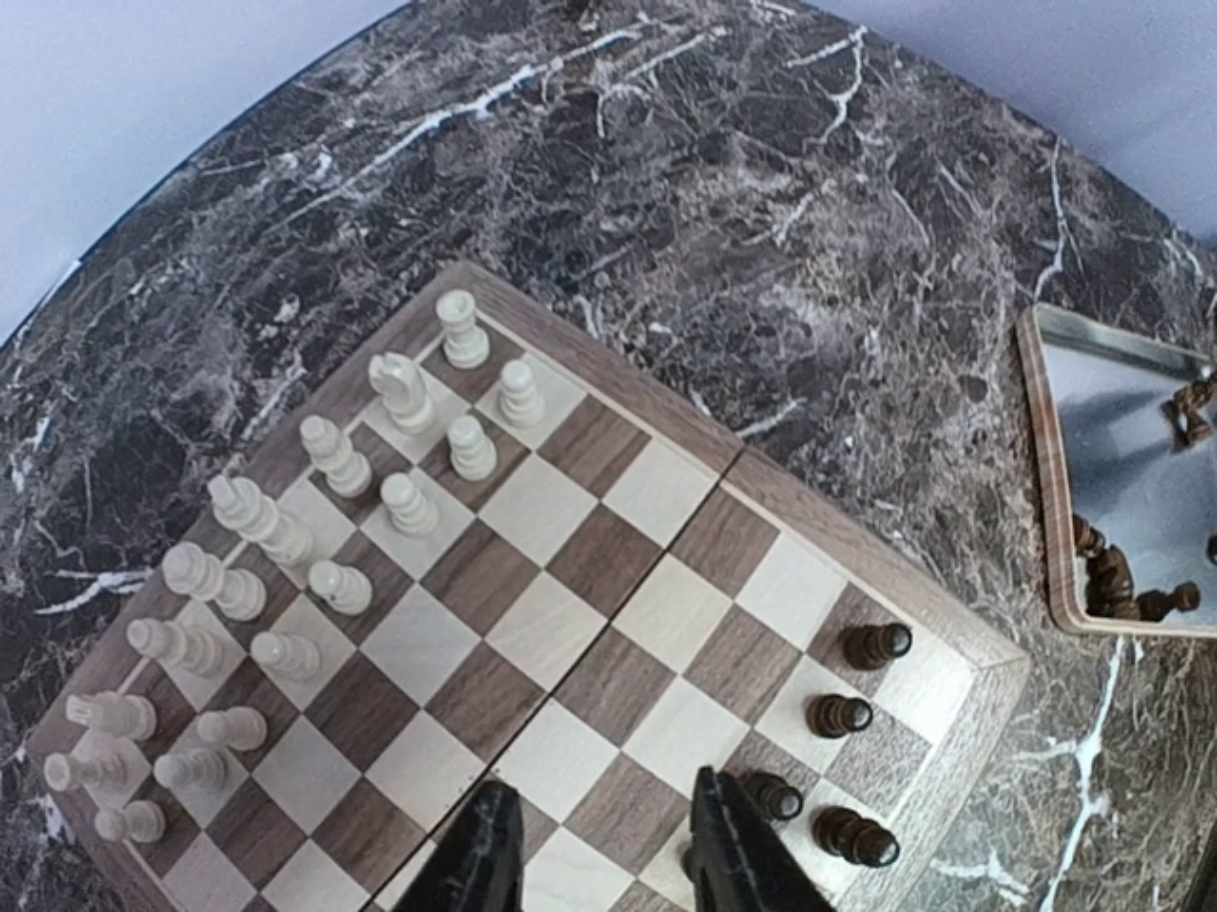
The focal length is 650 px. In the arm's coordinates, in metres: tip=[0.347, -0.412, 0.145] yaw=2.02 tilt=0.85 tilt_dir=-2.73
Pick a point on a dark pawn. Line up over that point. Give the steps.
Dark pawn: at (850, 836)
Going straight down, the gripper lands at: (593, 772)
Offset right in the image ≈ 0.073 m
Offset up in the image ≈ -0.024 m
Image right, in the arm's axes = (cos(yaw), sin(yaw)) = (cos(2.02), sin(2.02)) = (-0.434, 0.901)
Image up, in the arm's axes = (-sin(yaw), cos(yaw)) = (-0.901, -0.434)
Move = offset right × image right + offset up × image up = 0.073 × (-0.434, 0.901) + (-0.024) × (-0.901, -0.434) = (-0.010, 0.076) m
Goal = tip + move = (0.347, -0.412) + (-0.010, 0.076) = (0.337, -0.336) m
Length of the move = √((-0.010)² + 0.076²) = 0.077 m
Lined up before the move (within 0.02 m)? 0.077 ≥ 0.02, so no
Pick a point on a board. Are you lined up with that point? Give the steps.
Board: at (618, 616)
Going straight down, the gripper lands at: (593, 772)
Offset right in the image ≈ 0.009 m
Offset up in the image ≈ 0.051 m
Image right, in the arm's axes = (cos(yaw), sin(yaw)) = (cos(2.02), sin(2.02)) = (-0.434, 0.901)
Image up, in the arm's axes = (-sin(yaw), cos(yaw)) = (-0.901, -0.434)
Move = offset right × image right + offset up × image up = 0.009 × (-0.434, 0.901) + 0.051 × (-0.901, -0.434) = (-0.050, -0.014) m
Goal = tip + move = (0.347, -0.412) + (-0.050, -0.014) = (0.297, -0.426) m
Length of the move = √((-0.050)² + (-0.014)²) = 0.052 m
Lined up (within 0.02 m)? 0.052 ≥ 0.02, so no
